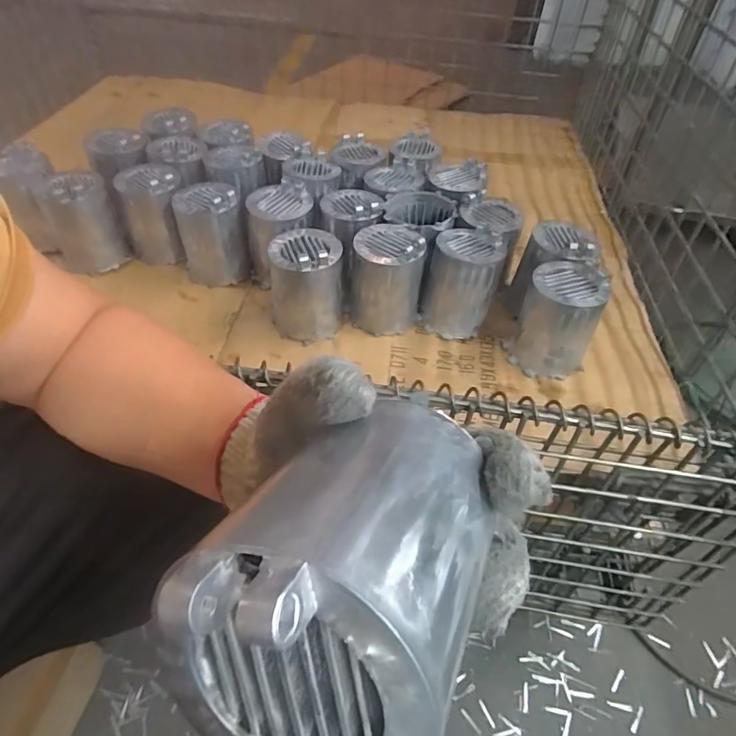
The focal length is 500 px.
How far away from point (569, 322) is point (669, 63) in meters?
0.486

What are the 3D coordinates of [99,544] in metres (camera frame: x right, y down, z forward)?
(-0.189, 0.125, 0.350)

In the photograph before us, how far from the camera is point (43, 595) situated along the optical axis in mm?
340

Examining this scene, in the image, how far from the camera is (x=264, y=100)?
123.5cm

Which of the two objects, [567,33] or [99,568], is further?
[567,33]

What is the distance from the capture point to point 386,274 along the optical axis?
0.580 metres

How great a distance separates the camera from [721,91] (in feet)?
2.043

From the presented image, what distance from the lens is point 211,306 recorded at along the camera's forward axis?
0.675 meters

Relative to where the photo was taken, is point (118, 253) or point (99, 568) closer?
point (99, 568)

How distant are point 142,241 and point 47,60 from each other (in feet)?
2.388

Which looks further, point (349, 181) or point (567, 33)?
point (567, 33)

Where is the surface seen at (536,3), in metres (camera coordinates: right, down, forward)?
(0.355, -0.770, 1.050)

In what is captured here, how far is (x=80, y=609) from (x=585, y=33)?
1.298 m

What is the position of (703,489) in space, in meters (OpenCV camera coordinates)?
(0.327, 0.119, 0.486)

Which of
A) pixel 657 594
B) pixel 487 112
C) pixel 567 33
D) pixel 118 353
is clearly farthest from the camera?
pixel 487 112

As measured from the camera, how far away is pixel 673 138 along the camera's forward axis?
30.85 inches

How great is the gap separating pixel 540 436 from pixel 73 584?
0.411 metres

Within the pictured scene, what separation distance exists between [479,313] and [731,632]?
643 mm

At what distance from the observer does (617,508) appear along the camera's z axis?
55.5 centimetres

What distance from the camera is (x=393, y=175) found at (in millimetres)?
729

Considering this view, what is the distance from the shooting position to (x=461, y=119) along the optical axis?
1177mm

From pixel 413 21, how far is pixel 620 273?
0.795m

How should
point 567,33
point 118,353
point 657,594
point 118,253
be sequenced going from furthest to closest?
1. point 567,33
2. point 118,253
3. point 657,594
4. point 118,353
